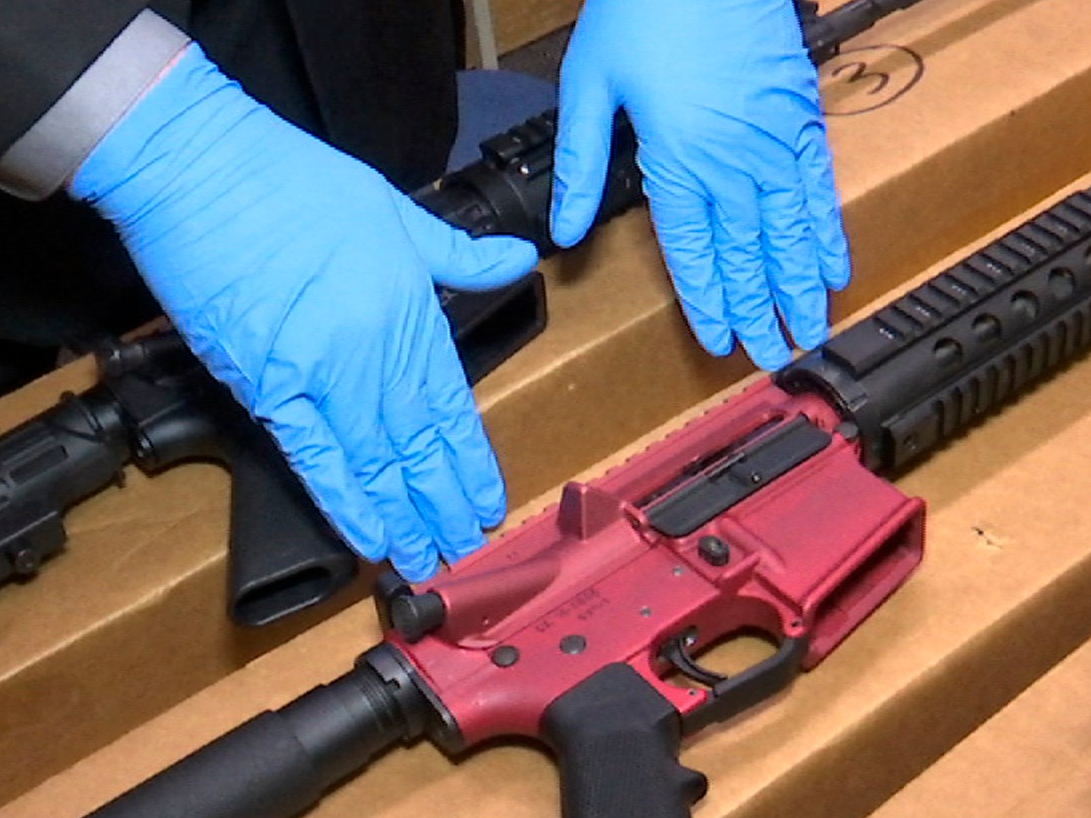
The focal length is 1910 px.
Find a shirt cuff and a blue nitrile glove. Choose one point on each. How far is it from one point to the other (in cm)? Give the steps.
Shirt cuff: pixel (87, 109), depth ≈ 71.9 cm
Blue nitrile glove: pixel (312, 306), depth ≈ 74.6 cm
Offset in the image plane ≈ 10.8 cm
Depth offset = 74.6 - 71.9 = 2.7 cm
Distance = √(offset in the image plane² + depth offset²) = √(10.8² + 2.7²) = 11.1 cm
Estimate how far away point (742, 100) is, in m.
0.823
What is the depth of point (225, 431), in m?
0.790
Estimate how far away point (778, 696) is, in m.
0.704
